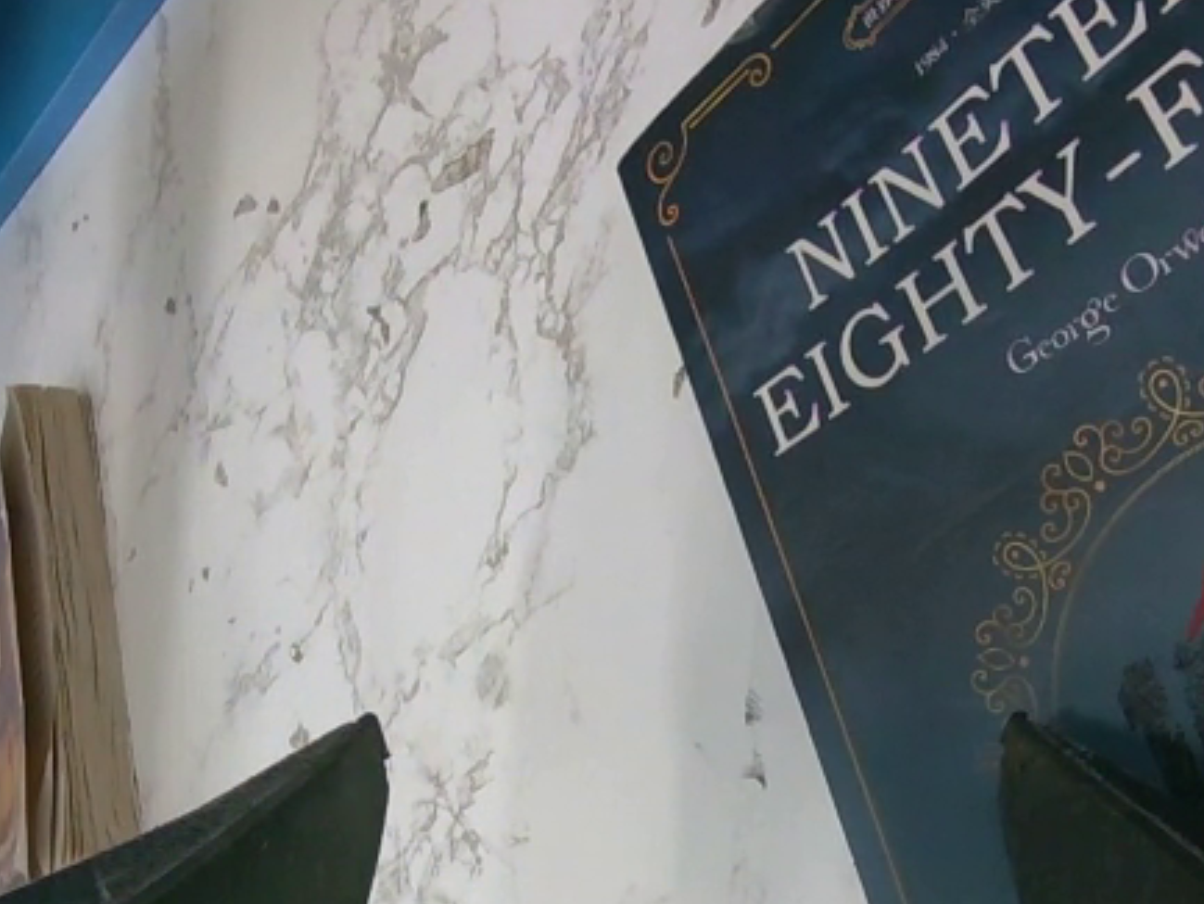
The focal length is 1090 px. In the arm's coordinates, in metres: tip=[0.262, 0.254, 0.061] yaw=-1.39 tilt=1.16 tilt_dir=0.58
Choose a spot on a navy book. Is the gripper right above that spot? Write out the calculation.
Navy book: at (1130, 285)
Where the gripper would land: (839, 752)
Gap right in the picture: about 0.053 m
Gap up in the picture: about 0.061 m
Picture right, in the arm's axes = (cos(yaw), sin(yaw)) = (cos(-1.39), sin(-1.39)) = (0.180, -0.984)
Picture up, in the arm's axes = (-sin(yaw), cos(yaw)) = (0.984, 0.180)
Move = gap right * picture right + gap up * picture up = 0.053 * (0.180, -0.984) + 0.061 * (0.984, 0.180) = (0.070, -0.041) m
New position = tip + move = (0.262, 0.254) + (0.070, -0.041) = (0.332, 0.213) m
Length of the move = sqrt(0.070^2 + (-0.041)^2) = 0.081 m
Lined up (within 0.02 m)? 0.081 >= 0.02, so no
